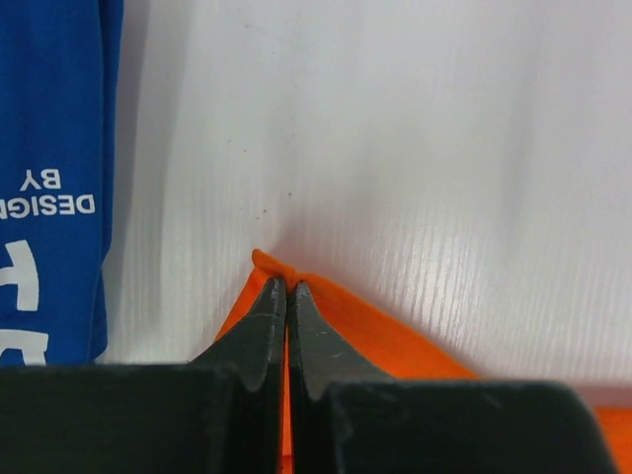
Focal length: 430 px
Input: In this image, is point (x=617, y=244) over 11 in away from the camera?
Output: no
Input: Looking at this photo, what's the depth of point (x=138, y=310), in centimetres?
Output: 20.1 cm
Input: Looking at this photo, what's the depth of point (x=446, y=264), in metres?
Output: 0.212 m
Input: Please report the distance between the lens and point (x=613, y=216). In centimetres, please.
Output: 21.6 cm
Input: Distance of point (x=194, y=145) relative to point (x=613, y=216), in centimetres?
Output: 20.4 cm
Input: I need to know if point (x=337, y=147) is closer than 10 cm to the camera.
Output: no
